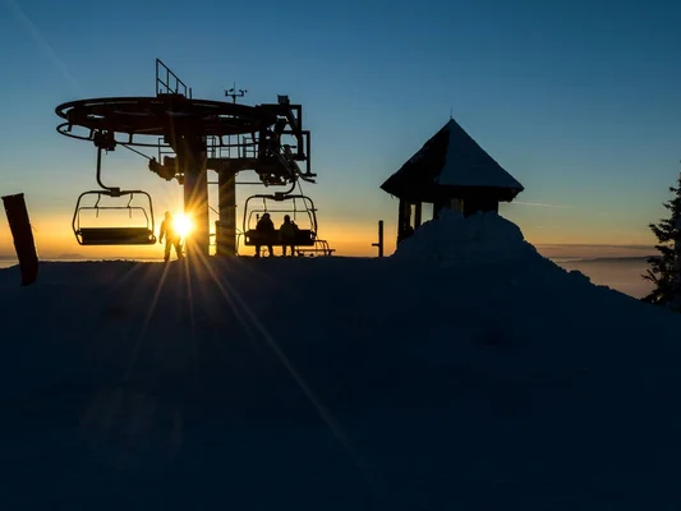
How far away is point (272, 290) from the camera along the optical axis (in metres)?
12.3

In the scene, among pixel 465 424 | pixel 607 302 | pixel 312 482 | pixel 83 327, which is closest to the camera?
pixel 312 482

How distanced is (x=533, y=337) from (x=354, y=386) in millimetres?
3506

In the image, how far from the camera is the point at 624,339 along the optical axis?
10.7 metres

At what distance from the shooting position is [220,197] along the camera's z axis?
90.8ft

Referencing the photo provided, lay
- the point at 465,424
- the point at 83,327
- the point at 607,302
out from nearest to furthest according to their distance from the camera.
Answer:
1. the point at 465,424
2. the point at 83,327
3. the point at 607,302

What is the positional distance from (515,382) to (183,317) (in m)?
5.31

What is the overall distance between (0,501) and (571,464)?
16.5 feet

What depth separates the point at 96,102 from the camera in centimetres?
1595

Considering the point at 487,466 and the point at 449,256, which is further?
the point at 449,256

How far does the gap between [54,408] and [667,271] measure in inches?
1150

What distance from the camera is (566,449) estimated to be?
666 cm

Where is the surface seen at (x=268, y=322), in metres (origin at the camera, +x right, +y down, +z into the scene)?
(-1.15, 1.08, 10.65)

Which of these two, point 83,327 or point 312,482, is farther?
point 83,327

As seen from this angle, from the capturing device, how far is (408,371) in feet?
29.3

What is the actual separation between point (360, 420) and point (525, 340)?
3994mm

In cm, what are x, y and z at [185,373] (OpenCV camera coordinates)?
(-203, 155, 870)

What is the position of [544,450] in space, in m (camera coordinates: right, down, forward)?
(2.04, 1.94, 6.61)

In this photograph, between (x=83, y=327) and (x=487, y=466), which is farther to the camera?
(x=83, y=327)

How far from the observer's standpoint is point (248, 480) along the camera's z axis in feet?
19.0

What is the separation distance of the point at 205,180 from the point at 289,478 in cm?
1683

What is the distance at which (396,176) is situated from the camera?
2039 cm

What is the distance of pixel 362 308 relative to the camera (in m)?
11.3
